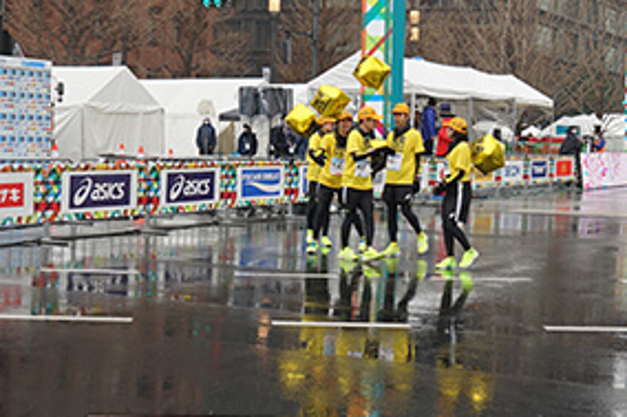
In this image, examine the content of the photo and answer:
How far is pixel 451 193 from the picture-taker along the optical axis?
15.2 metres

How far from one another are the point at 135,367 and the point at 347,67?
69.8 ft

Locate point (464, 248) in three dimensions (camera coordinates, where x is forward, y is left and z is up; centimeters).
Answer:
(1556, -192, -51)

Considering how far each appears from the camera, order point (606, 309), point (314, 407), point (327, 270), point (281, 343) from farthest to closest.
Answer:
point (327, 270), point (606, 309), point (281, 343), point (314, 407)

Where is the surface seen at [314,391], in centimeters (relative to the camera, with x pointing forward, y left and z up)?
(809, -1, -120)

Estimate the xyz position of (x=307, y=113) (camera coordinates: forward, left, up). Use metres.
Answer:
(16.87, 0.07, 1.29)

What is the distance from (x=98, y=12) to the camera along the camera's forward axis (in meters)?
45.7

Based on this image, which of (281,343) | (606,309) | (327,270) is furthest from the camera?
(327,270)

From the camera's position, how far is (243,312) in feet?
37.8

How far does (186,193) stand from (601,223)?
26.6ft

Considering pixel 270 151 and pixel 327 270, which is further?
pixel 270 151

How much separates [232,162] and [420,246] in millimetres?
5139

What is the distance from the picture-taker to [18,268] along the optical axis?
14712mm

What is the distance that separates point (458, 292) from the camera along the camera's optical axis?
13113 mm

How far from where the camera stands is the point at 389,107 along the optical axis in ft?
80.8

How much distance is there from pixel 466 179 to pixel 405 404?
7937mm

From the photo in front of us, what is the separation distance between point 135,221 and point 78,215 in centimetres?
322

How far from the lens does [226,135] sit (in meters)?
41.5

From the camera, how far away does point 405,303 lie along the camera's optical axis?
12268 mm

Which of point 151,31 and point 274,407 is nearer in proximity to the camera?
point 274,407

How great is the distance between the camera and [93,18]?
45.6 metres

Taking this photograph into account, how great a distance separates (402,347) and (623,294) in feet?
14.2
